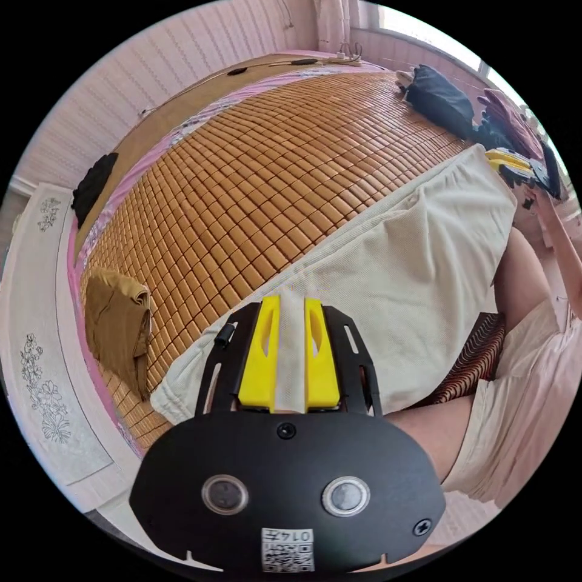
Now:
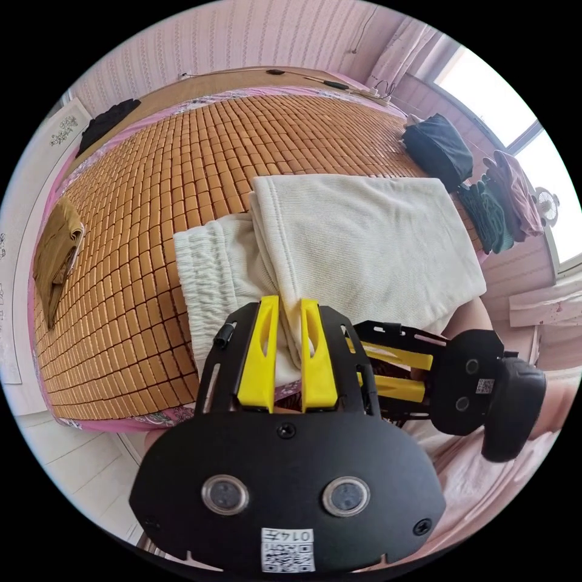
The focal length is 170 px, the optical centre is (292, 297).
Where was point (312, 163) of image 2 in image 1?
[365, 151]
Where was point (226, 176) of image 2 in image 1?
[301, 185]
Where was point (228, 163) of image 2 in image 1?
[292, 170]
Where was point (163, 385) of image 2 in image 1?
hidden
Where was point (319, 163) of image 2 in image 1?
[370, 149]
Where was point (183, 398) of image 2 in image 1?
hidden
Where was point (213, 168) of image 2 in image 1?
[280, 180]
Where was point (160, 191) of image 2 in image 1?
[233, 218]
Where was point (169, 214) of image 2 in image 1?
[265, 239]
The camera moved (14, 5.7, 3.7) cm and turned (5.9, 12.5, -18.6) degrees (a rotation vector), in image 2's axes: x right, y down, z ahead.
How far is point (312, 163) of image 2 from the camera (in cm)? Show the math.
Match in image 1: (365, 151)
Lens distortion: too large to triangulate
Estimated depth ≈ 30.3 cm
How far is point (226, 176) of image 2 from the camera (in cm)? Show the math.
Match in image 1: (301, 185)
Lens distortion: too large to triangulate
Estimated depth ≈ 26.3 cm
